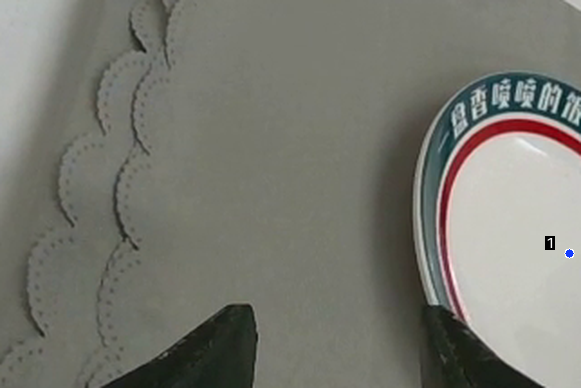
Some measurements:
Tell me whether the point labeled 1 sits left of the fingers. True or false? false
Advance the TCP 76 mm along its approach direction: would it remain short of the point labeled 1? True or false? true
